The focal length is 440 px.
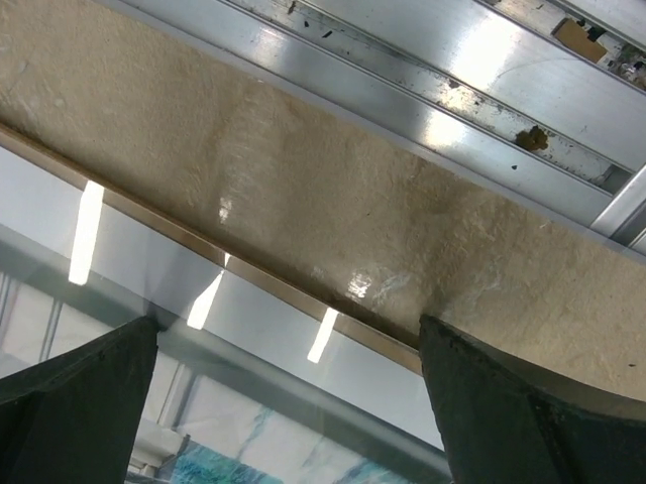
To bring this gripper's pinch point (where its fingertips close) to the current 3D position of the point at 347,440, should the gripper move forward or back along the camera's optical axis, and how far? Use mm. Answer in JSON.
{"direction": "forward", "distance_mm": 29}

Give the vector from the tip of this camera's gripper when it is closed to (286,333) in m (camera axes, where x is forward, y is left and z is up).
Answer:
(0.002, 0.001, -0.003)

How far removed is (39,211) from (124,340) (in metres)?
0.053

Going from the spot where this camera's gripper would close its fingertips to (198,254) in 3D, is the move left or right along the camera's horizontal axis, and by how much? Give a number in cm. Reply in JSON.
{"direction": "left", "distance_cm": 2.7}

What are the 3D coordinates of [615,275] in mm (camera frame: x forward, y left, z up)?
(144, -92, -11)

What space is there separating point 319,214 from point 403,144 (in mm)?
31

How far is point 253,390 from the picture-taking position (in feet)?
0.536

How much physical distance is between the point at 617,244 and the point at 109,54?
165 millimetres

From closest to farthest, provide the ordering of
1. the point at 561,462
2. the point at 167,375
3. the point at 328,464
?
the point at 561,462 → the point at 167,375 → the point at 328,464

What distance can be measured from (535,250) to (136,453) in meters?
0.178

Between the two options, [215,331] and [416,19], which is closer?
[416,19]

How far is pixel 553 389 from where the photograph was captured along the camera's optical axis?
83mm

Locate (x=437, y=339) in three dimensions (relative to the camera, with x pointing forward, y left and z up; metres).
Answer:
(0.128, -0.033, -0.028)

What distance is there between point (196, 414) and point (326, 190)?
0.108 m

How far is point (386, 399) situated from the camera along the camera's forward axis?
16.4 centimetres

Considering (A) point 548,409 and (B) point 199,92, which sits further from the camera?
(B) point 199,92

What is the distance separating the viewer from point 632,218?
0.156 meters

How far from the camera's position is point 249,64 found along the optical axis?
0.129 m

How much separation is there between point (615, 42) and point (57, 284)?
18.9 cm

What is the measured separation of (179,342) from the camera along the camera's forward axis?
0.502ft

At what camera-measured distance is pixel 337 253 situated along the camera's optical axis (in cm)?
13.9

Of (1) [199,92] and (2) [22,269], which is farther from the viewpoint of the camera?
(2) [22,269]

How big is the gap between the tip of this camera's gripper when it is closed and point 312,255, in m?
0.027

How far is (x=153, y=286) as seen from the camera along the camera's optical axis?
14.2 centimetres

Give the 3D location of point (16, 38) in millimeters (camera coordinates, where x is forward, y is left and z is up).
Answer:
(108, 80, 53)

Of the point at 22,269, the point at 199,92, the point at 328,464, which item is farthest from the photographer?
the point at 328,464

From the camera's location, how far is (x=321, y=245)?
13.7cm
